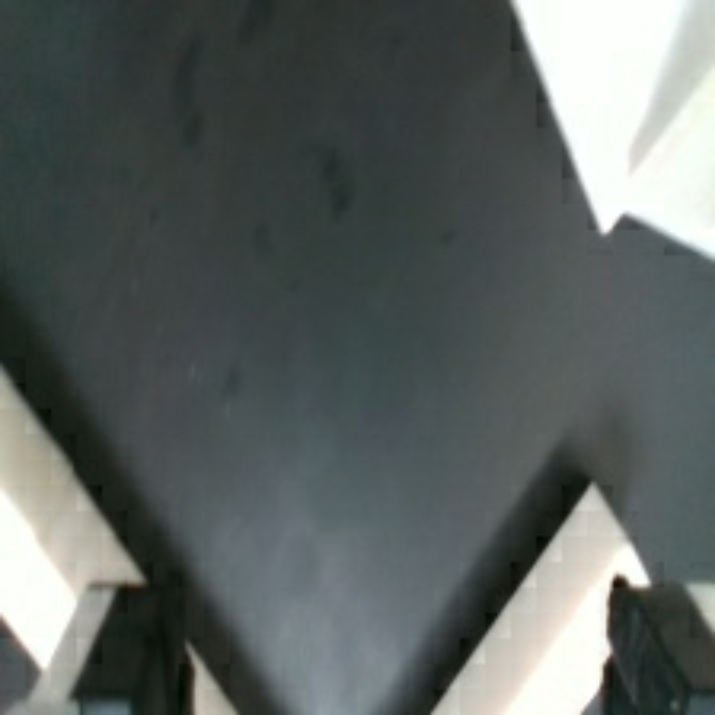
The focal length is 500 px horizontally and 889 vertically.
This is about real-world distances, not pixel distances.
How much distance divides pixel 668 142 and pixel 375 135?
109 mm

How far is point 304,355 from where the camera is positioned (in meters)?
0.200

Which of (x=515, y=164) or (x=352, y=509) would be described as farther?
(x=352, y=509)

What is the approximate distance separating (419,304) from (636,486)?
10.5cm

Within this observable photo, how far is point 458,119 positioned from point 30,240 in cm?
16.1

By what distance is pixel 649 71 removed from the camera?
186 millimetres

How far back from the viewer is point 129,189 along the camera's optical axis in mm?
187

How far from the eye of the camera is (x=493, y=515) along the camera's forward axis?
216 millimetres

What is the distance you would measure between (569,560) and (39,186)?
0.720 feet

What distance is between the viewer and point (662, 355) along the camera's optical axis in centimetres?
20.7

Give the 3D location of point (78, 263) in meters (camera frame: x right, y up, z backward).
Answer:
(-0.107, 0.019, -0.191)

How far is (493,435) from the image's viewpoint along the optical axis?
20.9 centimetres

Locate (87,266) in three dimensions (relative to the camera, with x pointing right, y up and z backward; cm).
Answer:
(-10.4, 1.8, -19.1)

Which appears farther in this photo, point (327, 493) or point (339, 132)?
point (327, 493)

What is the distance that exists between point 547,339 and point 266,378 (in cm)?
11.3

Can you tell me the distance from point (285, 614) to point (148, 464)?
2.65 inches

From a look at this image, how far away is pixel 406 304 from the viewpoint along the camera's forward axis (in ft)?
0.652

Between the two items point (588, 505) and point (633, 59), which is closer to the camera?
point (633, 59)

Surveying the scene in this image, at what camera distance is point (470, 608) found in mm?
222

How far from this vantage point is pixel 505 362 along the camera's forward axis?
0.204 metres

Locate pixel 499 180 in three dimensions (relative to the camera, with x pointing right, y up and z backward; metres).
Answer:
(0.052, 0.037, -0.192)
